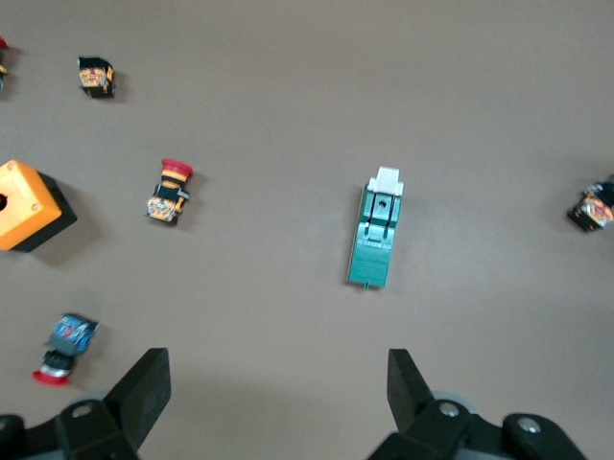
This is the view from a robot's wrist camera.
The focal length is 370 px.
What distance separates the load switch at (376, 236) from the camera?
43.0 centimetres.
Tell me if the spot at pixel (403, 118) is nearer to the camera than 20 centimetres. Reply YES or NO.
NO.
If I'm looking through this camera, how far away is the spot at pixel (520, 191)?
46.6 centimetres.
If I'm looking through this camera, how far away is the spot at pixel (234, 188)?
47.6 centimetres.
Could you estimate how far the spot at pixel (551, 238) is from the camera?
45.6 centimetres.
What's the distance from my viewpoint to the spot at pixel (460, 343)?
43.9 centimetres.
